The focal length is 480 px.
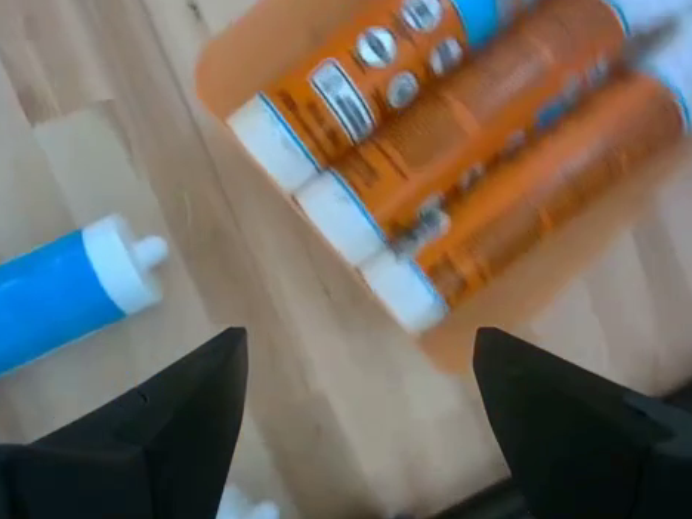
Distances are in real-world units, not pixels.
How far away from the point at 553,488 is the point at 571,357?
0.261 metres

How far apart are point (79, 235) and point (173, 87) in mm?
97

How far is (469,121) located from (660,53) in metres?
0.091

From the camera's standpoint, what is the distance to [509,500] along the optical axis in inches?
11.43

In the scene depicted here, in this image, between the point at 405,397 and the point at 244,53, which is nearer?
the point at 244,53

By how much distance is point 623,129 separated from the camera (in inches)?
8.83

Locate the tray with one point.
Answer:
[470,330]

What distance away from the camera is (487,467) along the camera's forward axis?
303 millimetres

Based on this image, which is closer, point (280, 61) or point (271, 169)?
point (271, 169)

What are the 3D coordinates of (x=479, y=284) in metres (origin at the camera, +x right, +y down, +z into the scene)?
(0.064, 0.012, 0.236)

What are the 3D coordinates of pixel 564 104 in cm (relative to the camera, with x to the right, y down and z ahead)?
(10.0, -7.2, 22.6)

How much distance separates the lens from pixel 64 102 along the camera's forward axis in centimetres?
24.2

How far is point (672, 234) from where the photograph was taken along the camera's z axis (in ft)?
1.071

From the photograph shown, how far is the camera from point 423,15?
21.1 cm

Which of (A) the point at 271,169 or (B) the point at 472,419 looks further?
(B) the point at 472,419

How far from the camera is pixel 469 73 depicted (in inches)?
8.81

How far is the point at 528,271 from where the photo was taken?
300 mm

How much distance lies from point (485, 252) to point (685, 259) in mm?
191
